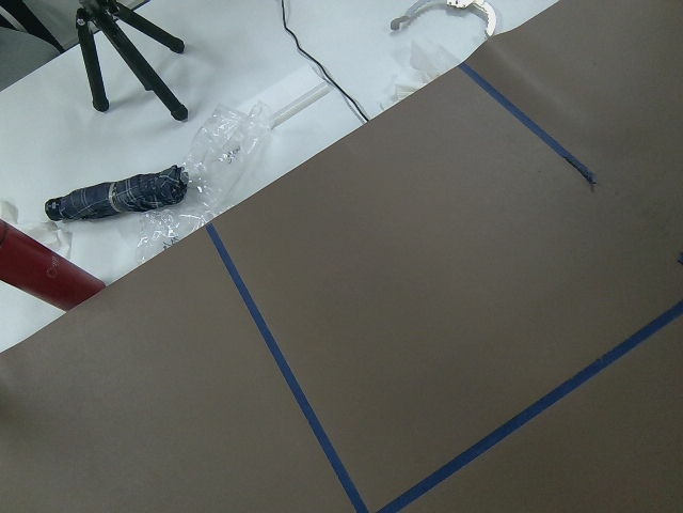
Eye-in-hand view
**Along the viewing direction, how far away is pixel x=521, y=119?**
Approx. 609 mm.

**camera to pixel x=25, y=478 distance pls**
Approx. 546 mm.

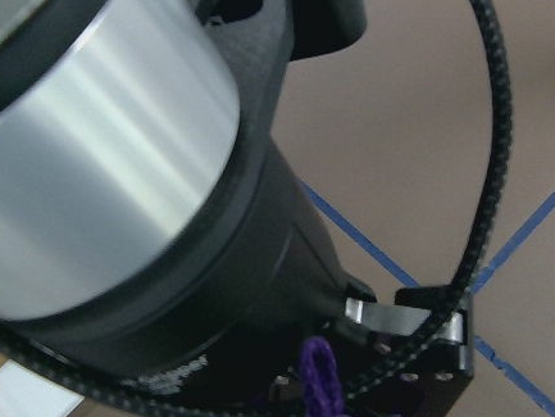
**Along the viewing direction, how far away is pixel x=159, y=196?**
Approx. 125 mm.

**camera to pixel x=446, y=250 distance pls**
Approx. 533 mm.

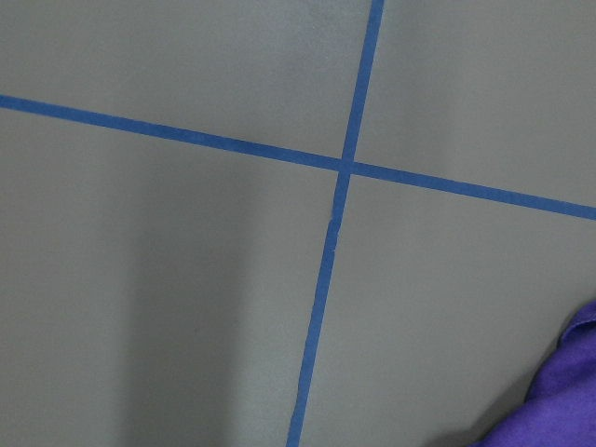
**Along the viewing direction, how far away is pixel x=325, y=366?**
Approx. 346 mm.

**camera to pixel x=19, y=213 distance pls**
Approx. 339 mm.

